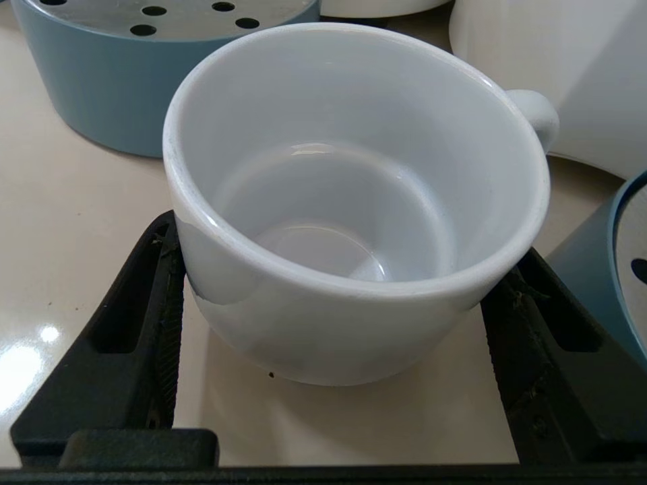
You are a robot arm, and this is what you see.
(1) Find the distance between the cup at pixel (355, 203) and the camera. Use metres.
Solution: The depth is 0.136 metres.
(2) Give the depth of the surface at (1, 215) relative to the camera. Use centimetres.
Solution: Maybe 15.4 centimetres.
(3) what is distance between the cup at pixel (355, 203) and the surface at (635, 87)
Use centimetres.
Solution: They're about 10.9 centimetres apart.
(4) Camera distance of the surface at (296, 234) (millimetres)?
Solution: That's 140 millimetres.
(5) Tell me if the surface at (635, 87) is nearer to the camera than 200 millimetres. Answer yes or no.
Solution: yes
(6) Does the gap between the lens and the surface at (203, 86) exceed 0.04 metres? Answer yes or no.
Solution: yes
